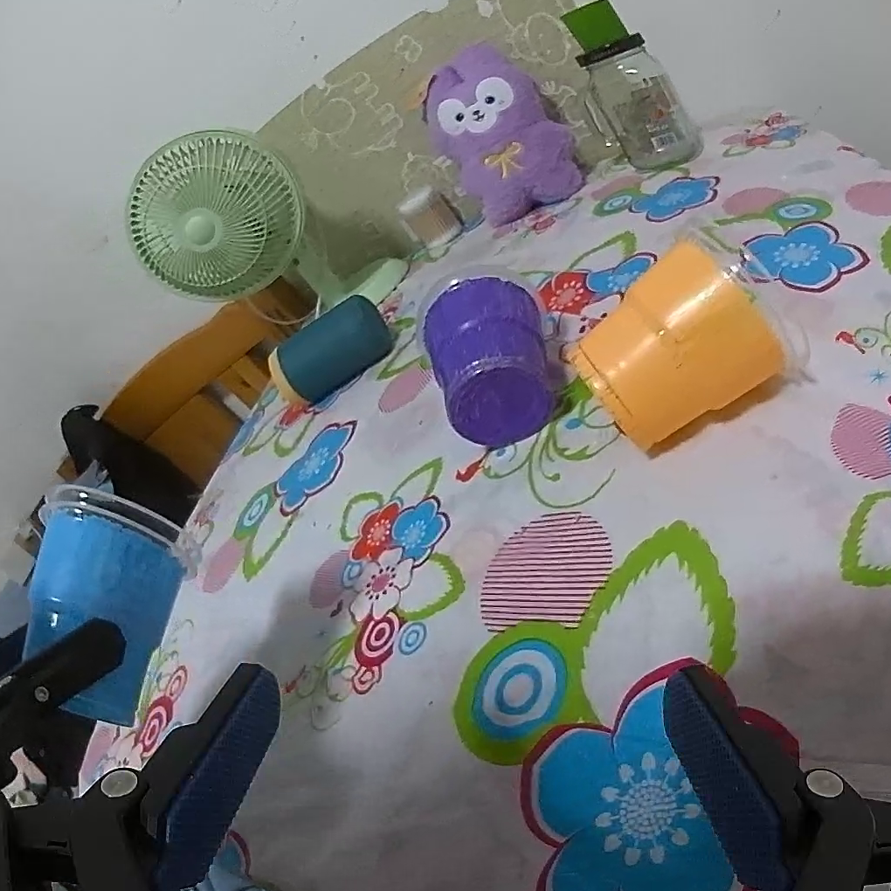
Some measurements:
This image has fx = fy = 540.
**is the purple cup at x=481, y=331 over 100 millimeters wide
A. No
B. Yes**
A.

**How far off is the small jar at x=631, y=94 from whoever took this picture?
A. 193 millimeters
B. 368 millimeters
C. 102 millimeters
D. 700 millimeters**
B.

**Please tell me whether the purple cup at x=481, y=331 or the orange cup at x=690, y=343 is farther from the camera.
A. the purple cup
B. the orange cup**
A.

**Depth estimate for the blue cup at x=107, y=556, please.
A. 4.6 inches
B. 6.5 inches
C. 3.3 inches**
B.

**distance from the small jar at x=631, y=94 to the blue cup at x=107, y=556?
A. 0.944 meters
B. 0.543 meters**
B.

